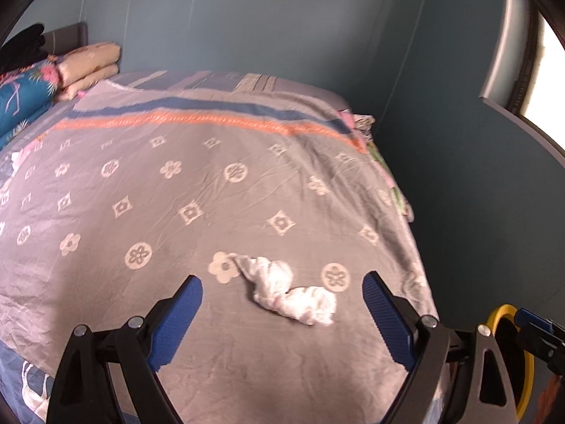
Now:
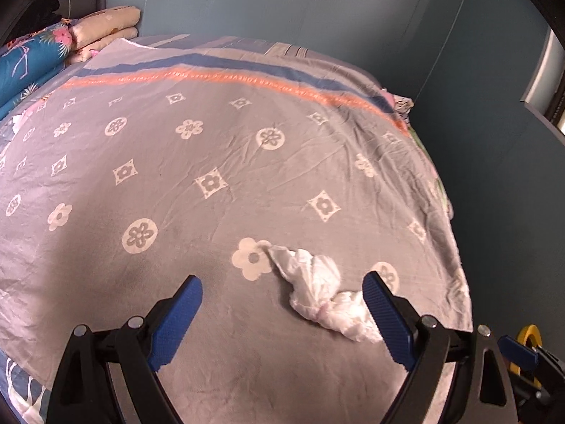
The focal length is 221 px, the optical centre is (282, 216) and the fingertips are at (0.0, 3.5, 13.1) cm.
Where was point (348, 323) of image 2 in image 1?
[301, 310]
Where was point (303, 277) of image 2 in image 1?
[260, 277]
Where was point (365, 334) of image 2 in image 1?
[315, 318]
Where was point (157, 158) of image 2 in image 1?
[147, 195]
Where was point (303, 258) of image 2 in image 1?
[262, 263]
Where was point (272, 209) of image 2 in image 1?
[238, 229]
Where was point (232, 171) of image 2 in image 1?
[207, 201]
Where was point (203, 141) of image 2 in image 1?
[183, 179]
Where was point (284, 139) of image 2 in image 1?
[247, 172]
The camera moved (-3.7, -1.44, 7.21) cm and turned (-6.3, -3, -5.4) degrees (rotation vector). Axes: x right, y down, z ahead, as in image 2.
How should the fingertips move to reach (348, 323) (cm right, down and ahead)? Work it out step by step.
In image 1: (301, 310)
Lens distortion: too large to triangulate
Depth ≈ 18.2 cm
Right of the camera ≈ 6.2 cm
Down from the camera ≈ 9.9 cm
From the fingertips = (right, down, depth) − fingertips = (6.2, 9.9, 18.2) − (0.0, 3.5, 13.1) = (6.2, 6.4, 5.1) cm
Between the fingers? no
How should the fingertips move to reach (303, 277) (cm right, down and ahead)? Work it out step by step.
In image 1: (260, 277)
Lens distortion: small
Corrected for the turn = (260, 277) rotated by (6.3, 3, 5.4) degrees = (268, 250)
Disparity in x = 268 − 303 = -35 px
Pixels from centre = 268 − 282 = -14 px
Depth = (focal length × move right − pixels from centre × move ahead) / disparity = (221 × (-3.7) − (-14) × 7.21) / (-35) = (-817.7 − (-100.94)) / (-35) = -716.76 / (-35) = 20.5 cm
Right of the camera ≈ 2.0 cm
Down from the camera ≈ 5.8 cm
From the fingertips = (right, down, depth) − fingertips = (2.0, 5.8, 20.5) − (0.0, 3.5, 13.1) = (2.0, 2.3, 7.4) cm
Between the fingers? no
